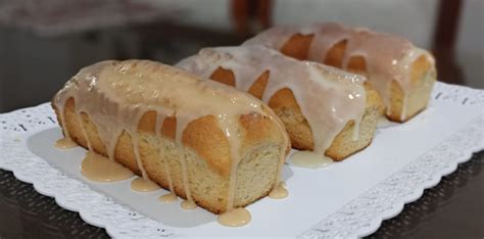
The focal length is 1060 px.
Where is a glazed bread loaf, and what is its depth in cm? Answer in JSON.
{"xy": [177, 130], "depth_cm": 72.3}
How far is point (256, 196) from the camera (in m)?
0.732
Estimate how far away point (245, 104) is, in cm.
73.5
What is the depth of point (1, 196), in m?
0.737
